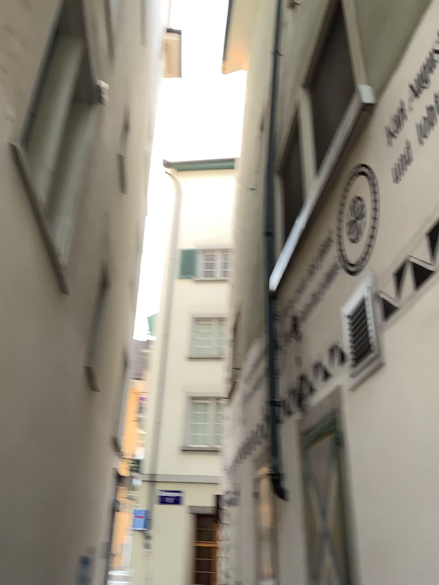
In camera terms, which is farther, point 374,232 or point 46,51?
point 46,51

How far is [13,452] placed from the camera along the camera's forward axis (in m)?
3.52

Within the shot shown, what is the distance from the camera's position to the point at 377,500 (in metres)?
2.78

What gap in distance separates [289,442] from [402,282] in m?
2.54

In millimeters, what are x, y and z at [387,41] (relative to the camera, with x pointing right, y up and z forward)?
(932, 1393, 2958)

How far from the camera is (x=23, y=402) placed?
3.66 meters

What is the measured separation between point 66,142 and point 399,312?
11.3 ft

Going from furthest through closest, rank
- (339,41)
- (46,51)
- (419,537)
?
(46,51), (339,41), (419,537)

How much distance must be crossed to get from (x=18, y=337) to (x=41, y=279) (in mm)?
582

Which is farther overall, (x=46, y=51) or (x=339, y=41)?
(x=46, y=51)

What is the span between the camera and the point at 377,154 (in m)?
3.05

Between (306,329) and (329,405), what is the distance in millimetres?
845

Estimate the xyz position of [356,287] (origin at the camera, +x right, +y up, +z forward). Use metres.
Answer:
(0.82, 0.03, 3.20)

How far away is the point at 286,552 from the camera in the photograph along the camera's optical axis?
4615mm

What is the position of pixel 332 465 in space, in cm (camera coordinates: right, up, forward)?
(75, -114, 359)

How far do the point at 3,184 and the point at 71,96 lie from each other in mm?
2310

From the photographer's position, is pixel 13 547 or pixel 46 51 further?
pixel 46 51

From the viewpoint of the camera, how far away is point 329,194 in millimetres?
3836

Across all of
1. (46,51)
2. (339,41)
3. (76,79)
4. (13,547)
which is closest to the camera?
(13,547)

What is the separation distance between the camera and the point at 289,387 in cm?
495

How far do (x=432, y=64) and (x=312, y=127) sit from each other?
7.16ft

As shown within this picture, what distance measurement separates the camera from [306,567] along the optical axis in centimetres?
407

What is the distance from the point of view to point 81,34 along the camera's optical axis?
15.1ft
